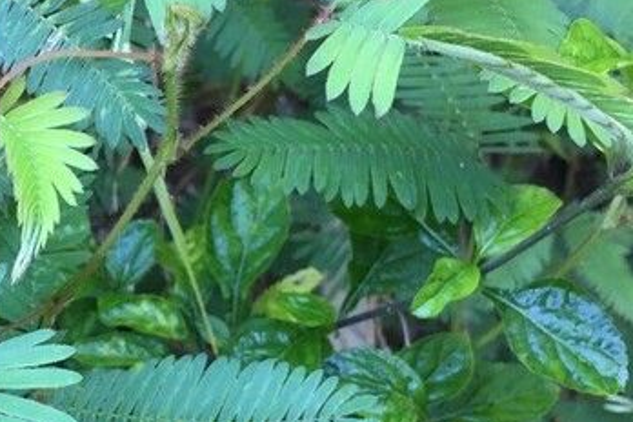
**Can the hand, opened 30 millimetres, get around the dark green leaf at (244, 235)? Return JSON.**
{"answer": true}

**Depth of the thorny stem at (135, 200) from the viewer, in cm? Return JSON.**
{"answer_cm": 29.2}

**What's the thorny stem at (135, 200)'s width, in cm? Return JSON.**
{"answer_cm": 0.2}

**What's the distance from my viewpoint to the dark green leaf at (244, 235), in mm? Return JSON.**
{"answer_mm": 339}

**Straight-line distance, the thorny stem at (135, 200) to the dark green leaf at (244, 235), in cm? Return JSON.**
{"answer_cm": 5.2}

